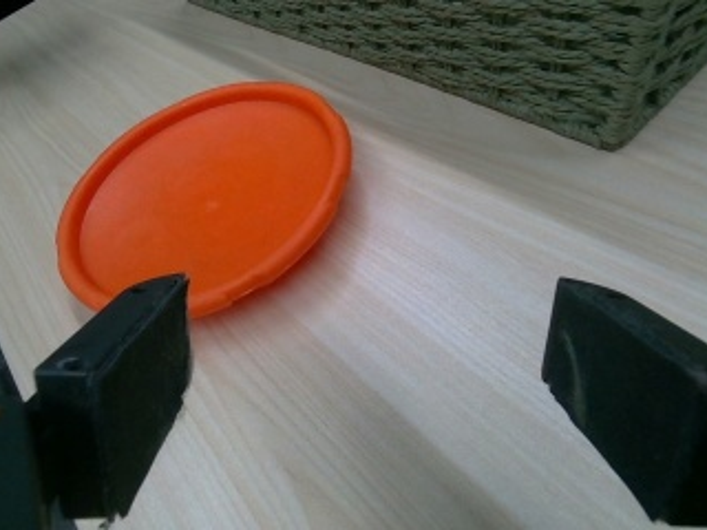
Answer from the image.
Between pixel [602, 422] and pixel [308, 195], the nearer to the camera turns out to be pixel [602, 422].
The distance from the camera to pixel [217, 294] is 18.1 centimetres.
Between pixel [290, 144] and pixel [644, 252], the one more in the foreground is pixel [644, 252].
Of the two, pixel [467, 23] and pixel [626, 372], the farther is pixel [467, 23].
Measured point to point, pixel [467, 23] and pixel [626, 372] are 18.7 centimetres apart.
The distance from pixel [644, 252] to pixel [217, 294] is 15.7 centimetres.
